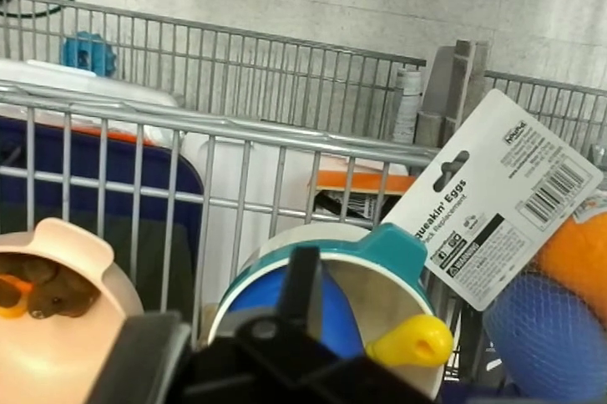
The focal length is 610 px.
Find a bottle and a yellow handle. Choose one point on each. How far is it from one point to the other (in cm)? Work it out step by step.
Bottle: at (341, 313), depth ≈ 32.2 cm
Yellow handle: at (416, 340), depth ≈ 30.7 cm
Gap in the image plane ≈ 4.0 cm
Depth gap = 32.2 − 30.7 = 1.5 cm
Straight-line distance = √(gap in the image plane² + depth gap²) = √(4.0² + 1.5²) = 4.3 cm
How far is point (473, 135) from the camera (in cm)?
33.7
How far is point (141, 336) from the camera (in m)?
0.107
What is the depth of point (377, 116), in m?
0.992
